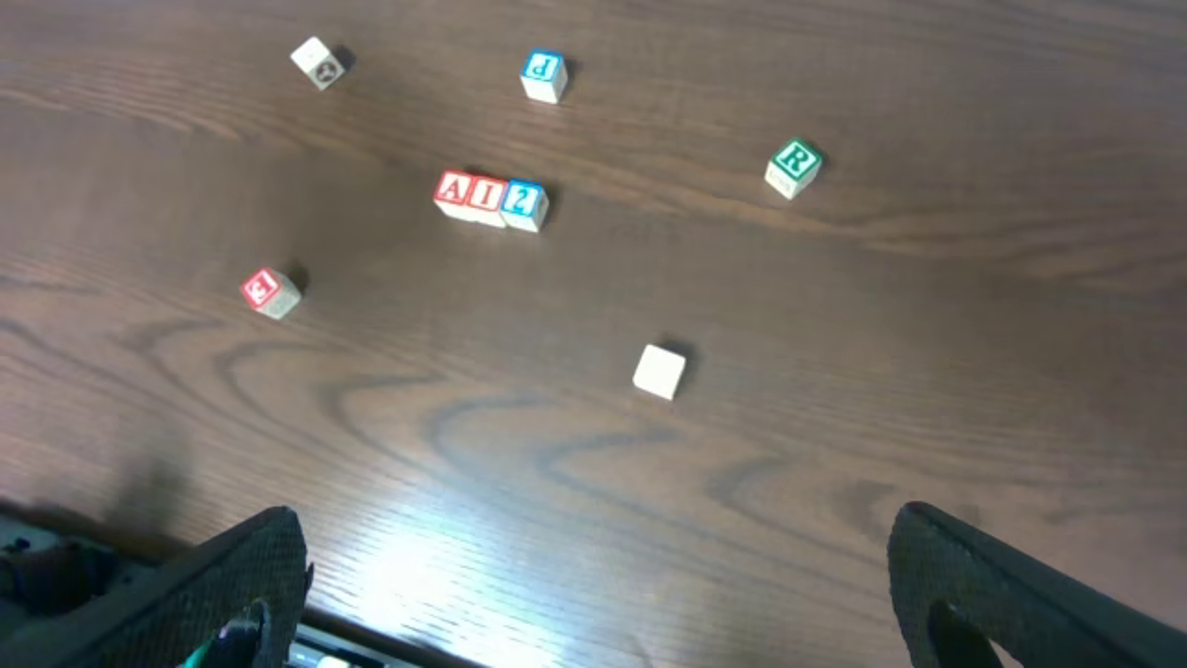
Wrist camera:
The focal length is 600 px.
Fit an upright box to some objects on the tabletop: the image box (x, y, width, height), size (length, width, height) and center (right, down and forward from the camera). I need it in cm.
white cube: [766, 139, 57, 61], [3.5, 3.4, 3.0], [16.1, -13.0, 48.6] cm
white cube: [501, 180, 48, 52], [3.5, 3.3, 3.2], [-5.6, -10.5, 51.0] cm
white cube: [464, 176, 44, 52], [3.4, 3.1, 3.1], [-8.9, -11.1, 51.7] cm
white cube: [434, 171, 41, 50], [3.2, 2.8, 3.0], [-11.6, -11.8, 52.3] cm
white cube: [241, 267, 61, 52], [3.8, 3.3, 3.2], [-27.9, -3.5, 52.5] cm
white cube: [521, 50, 47, 54], [3.5, 3.2, 3.1], [-4.3, -22.9, 54.0] cm
white cube: [291, 37, 52, 54], [3.2, 2.9, 3.1], [-26.6, -26.2, 58.1] cm

